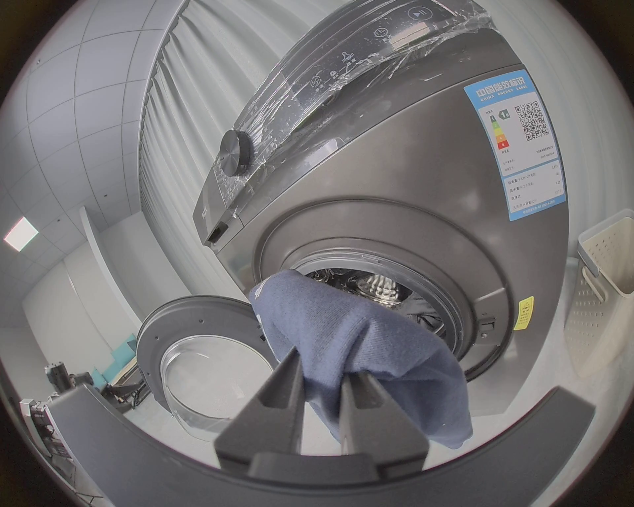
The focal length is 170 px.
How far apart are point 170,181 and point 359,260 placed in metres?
2.14

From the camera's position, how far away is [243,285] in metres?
0.41

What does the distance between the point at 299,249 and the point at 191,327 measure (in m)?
0.30

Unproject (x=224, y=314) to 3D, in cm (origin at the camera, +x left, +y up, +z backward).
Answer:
(19.8, -13.0, -32.5)

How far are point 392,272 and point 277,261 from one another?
18.9 cm

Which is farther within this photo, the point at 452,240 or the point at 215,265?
the point at 215,265

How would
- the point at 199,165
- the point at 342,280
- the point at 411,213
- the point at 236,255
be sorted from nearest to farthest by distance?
the point at 411,213, the point at 236,255, the point at 342,280, the point at 199,165

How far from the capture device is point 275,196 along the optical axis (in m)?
0.20

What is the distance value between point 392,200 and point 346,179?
4.6cm

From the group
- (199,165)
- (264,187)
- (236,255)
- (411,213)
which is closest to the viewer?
(411,213)

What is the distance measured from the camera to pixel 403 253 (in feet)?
0.57

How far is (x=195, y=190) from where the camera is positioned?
120.6 cm

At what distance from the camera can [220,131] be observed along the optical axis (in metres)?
0.78

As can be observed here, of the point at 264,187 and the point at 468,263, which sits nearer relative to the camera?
the point at 468,263

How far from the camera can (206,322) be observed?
0.31 meters

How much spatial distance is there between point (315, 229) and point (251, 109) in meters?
0.17

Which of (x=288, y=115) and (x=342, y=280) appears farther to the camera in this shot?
(x=342, y=280)

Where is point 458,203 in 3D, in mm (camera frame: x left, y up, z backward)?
(-115, 40, -113)

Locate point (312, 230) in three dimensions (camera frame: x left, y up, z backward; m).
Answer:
(0.006, 0.028, -0.217)

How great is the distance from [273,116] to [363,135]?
0.315ft

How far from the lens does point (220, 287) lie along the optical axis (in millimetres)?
1978

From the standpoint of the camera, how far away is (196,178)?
111.1cm

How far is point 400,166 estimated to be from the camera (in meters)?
0.12
